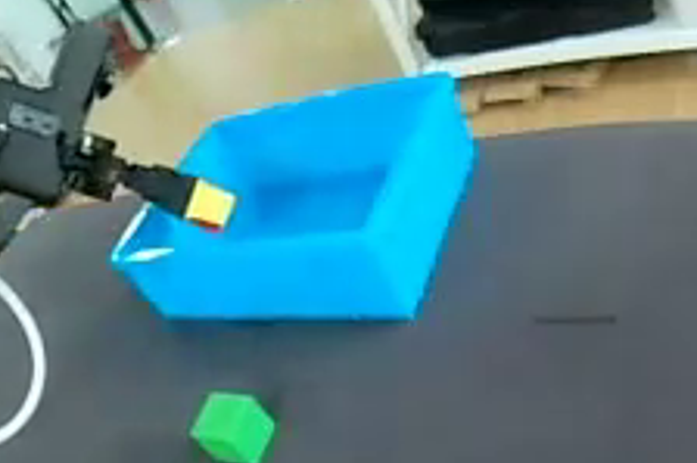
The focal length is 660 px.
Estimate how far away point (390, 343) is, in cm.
38.8
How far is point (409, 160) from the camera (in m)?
0.378
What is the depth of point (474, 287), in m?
0.391
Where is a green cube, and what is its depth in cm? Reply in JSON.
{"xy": [231, 427], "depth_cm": 35.0}
